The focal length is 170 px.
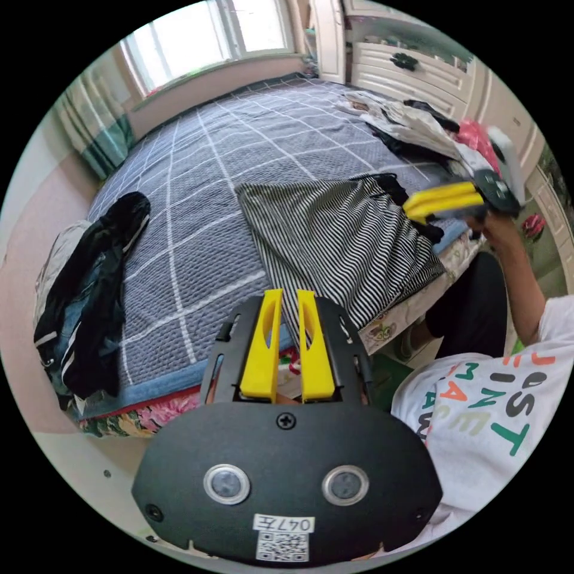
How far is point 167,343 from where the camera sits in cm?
24.9

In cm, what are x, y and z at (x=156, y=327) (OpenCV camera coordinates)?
(-25.5, 6.6, 25.9)

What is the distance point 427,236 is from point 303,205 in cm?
25.4

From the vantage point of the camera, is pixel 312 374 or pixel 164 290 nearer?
pixel 312 374

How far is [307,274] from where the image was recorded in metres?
0.26

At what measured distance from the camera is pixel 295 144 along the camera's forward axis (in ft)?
1.40

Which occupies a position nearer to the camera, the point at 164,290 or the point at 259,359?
the point at 259,359

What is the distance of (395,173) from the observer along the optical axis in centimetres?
35.9

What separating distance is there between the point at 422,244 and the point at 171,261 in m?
0.49

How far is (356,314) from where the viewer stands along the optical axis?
22.9 cm

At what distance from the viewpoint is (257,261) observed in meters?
0.28

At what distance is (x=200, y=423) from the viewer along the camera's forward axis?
1.68 inches

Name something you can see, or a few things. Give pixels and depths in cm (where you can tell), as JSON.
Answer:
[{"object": "bright window", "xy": [197, 36]}, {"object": "grey checked cover", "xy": [209, 179], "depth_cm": 38.7}]

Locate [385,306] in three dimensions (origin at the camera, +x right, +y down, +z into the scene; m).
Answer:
(0.147, 0.020, 0.230)

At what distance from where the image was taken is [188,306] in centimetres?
27.0

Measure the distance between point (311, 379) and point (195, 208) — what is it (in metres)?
0.45

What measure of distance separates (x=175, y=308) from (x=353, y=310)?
0.30 m

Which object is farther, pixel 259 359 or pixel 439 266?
pixel 439 266
